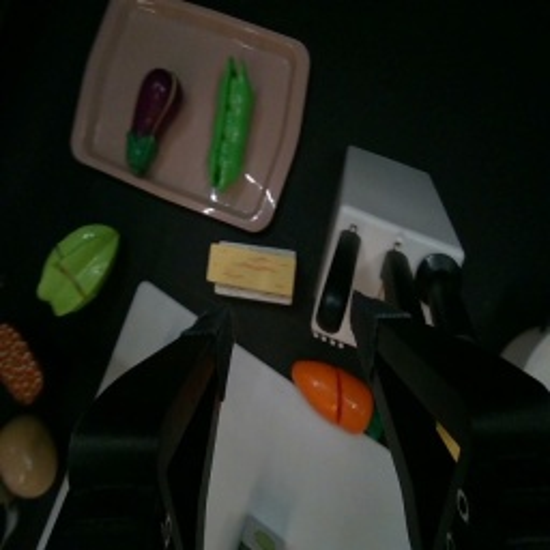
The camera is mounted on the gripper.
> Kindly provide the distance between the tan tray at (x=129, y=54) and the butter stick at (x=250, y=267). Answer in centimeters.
Roughly 22.5 cm
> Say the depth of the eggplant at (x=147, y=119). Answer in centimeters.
Roughly 31.5 cm
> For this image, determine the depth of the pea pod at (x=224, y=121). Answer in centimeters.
Roughly 31.1 cm
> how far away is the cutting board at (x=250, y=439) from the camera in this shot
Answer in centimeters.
Roughly 31.5 cm
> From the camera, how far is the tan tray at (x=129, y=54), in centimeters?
Roughly 35.7 cm
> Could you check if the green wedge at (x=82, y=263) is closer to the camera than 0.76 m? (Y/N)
Y
